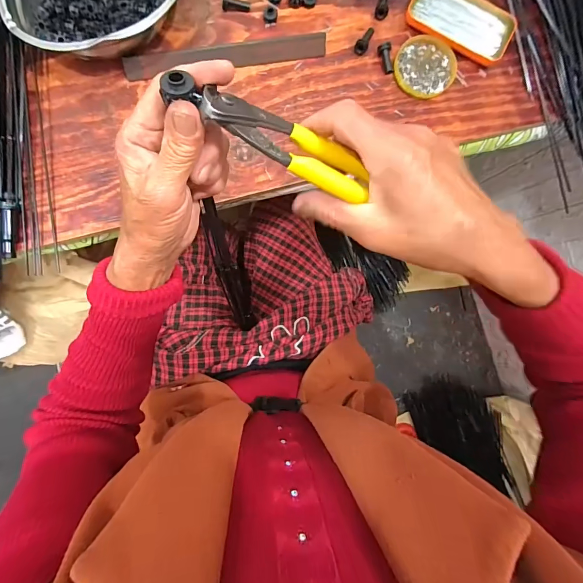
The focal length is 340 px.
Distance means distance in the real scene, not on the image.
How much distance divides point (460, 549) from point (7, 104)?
1.942 ft

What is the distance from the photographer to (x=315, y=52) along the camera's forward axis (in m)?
0.454

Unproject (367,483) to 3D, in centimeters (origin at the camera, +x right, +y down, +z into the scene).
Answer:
(4.5, 11.5, 21.8)

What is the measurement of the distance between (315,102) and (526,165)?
758 millimetres

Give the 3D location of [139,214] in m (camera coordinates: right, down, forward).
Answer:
(-0.100, -0.051, 0.215)

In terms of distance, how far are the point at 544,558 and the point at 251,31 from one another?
580mm

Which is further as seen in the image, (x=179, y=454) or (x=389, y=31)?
(x=389, y=31)

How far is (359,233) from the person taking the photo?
226 mm

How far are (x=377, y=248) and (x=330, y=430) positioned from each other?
0.154 metres

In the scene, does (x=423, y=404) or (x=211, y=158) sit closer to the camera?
(x=211, y=158)

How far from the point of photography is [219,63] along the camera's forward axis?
181 millimetres

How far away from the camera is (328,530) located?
0.670 ft

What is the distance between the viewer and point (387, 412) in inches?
19.53

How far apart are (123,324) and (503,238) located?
282mm

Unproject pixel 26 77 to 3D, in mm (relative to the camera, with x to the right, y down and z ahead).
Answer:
(-334, -271, 394)

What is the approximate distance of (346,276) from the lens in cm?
64.2

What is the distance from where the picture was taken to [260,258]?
66.0 centimetres

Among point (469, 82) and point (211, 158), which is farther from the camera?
point (469, 82)

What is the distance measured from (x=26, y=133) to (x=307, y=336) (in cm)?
46.4

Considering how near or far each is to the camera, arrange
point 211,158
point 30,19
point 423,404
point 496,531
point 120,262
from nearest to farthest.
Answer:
point 496,531 < point 211,158 < point 120,262 < point 30,19 < point 423,404

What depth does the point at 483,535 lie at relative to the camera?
7.12 inches

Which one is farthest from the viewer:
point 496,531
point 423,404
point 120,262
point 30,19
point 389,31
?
point 423,404

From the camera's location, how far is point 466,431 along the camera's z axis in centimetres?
113.3
